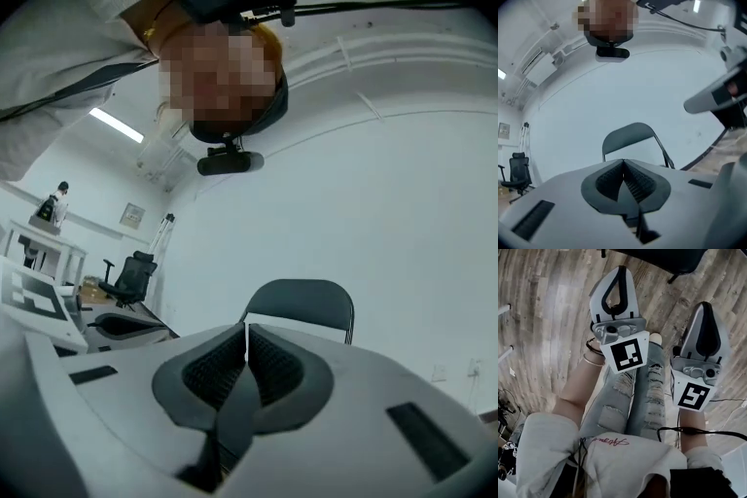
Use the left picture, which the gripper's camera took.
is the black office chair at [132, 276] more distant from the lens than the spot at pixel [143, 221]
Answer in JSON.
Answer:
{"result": false}
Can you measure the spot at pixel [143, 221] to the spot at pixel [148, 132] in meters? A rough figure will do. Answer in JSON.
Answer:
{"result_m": 2.0}
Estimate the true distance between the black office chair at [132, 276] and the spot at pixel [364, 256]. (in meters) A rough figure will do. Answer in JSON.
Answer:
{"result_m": 2.5}
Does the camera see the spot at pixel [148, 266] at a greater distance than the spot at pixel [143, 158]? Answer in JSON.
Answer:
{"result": false}
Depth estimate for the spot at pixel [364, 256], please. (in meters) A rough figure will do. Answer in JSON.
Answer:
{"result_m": 0.7}
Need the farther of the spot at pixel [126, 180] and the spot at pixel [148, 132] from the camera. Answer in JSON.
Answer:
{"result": "spot at pixel [126, 180]"}
